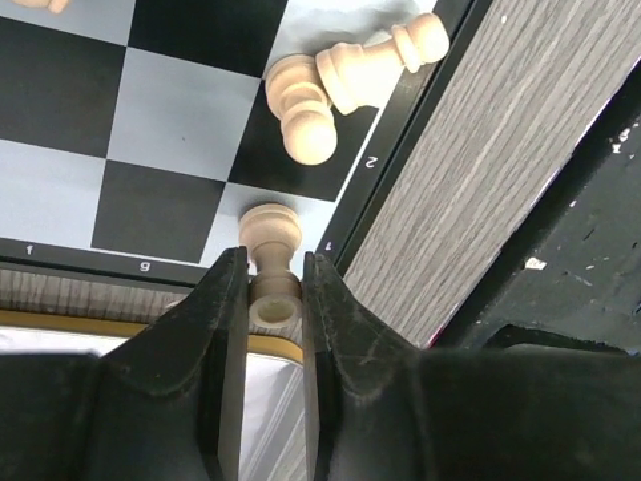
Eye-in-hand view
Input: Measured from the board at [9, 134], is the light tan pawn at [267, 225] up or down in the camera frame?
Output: down
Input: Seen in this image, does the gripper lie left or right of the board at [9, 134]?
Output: right
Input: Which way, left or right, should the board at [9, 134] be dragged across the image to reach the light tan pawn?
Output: right
